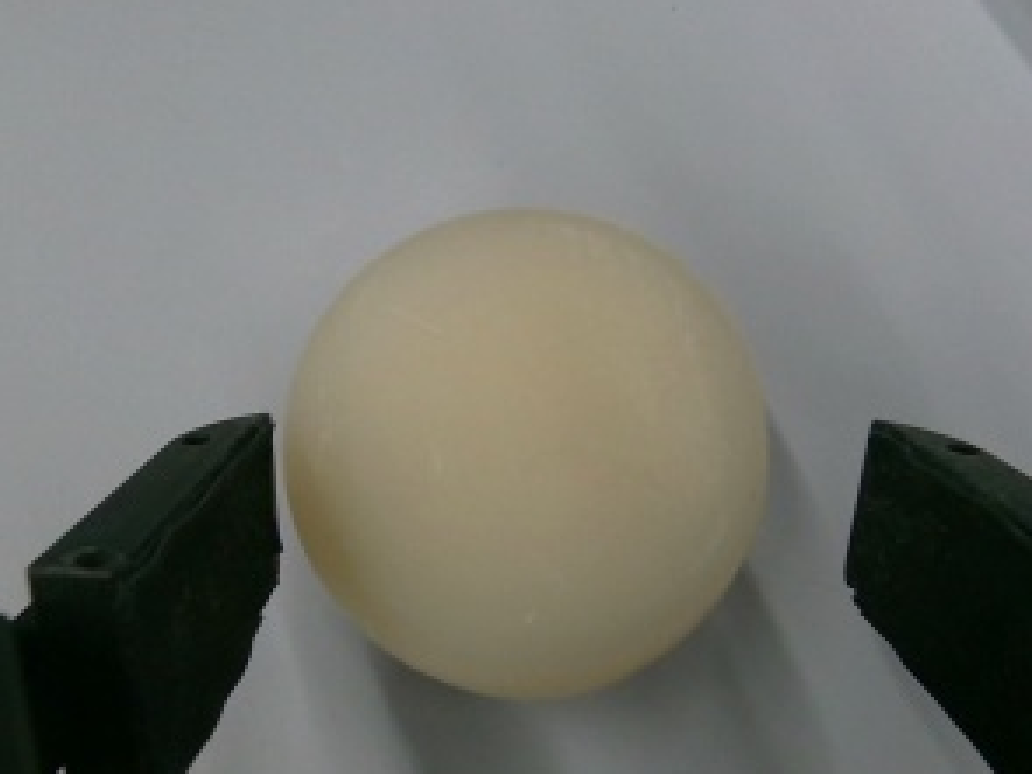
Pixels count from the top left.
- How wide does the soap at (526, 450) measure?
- approximately 64 millimetres
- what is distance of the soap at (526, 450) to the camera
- approximately 99 millimetres
